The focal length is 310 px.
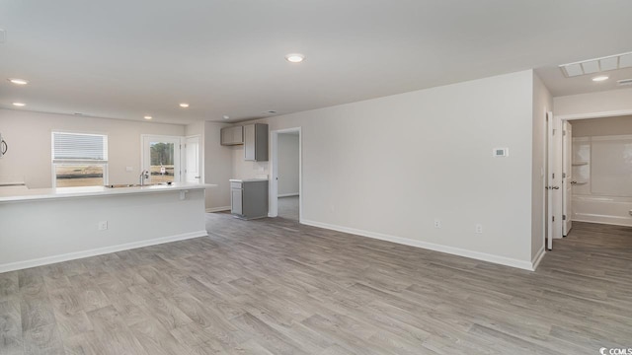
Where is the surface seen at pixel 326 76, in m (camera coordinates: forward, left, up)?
(3.84, -0.13, 1.23)

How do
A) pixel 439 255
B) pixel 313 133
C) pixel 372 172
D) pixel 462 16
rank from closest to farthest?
pixel 462 16
pixel 439 255
pixel 372 172
pixel 313 133

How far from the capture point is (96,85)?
4207mm

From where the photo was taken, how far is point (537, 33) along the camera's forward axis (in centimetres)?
259

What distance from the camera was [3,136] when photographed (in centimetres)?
607

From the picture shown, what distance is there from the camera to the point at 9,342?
2219mm

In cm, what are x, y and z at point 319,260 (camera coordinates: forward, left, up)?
(408, -4, -108)

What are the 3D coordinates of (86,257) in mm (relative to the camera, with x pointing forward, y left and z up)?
(4215, 3073, -1077)

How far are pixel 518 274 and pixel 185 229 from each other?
4819 mm

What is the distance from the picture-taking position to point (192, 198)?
538 cm

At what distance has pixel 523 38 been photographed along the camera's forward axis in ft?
8.93

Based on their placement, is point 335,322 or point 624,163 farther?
point 624,163

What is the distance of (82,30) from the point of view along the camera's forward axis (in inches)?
98.4

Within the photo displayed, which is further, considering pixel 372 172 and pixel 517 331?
pixel 372 172

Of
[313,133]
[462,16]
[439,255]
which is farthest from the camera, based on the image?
[313,133]

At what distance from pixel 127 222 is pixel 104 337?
8.92ft

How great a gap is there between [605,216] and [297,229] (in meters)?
6.23

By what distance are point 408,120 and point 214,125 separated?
5210mm

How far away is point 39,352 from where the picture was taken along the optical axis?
6.93ft

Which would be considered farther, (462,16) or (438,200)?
(438,200)

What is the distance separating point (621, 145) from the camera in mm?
6262

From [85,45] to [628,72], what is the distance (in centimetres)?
579

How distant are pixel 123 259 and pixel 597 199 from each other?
8.66m
